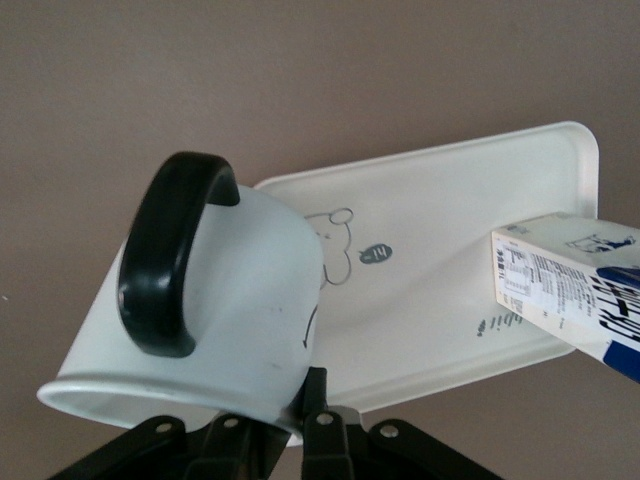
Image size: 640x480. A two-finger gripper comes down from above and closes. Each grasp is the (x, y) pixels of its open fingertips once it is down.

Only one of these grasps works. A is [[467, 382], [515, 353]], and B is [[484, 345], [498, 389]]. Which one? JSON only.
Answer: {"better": "B", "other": "slips"}

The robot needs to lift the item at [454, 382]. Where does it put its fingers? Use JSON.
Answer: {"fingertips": [[483, 358], [485, 380]]}

